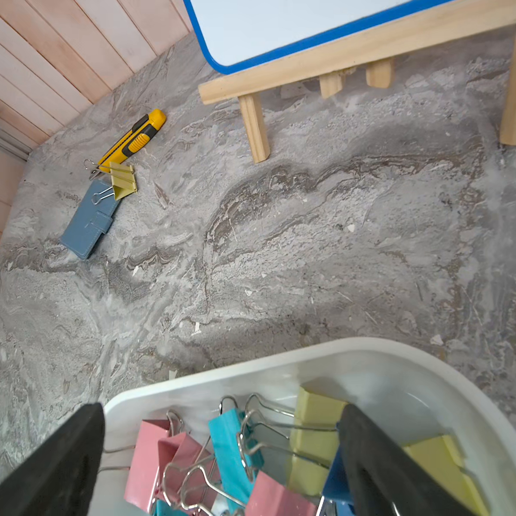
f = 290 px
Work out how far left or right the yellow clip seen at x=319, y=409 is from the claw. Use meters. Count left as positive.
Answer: -0.059
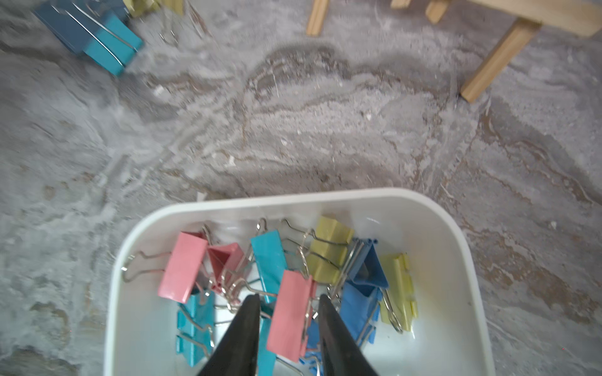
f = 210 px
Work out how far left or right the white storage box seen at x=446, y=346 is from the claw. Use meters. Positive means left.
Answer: -0.118
